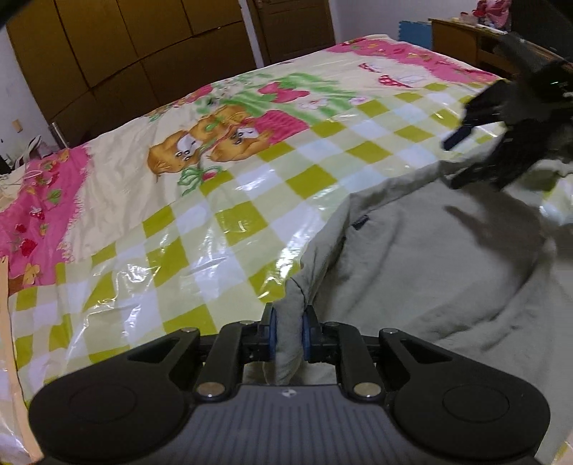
Depth estimate for pixel (411, 101), please.
[a] 92.9cm [b] 45.9cm [c] 188.1cm
=> [b] 45.9cm
Compute the depth of pixel (508, 283) in camera coordinates.
[a] 14.3cm [b] 20.3cm
=> [b] 20.3cm
Please report the distance between the lens and pixel (183, 99).
[a] 137.2cm [b] 85.0cm
=> [b] 85.0cm
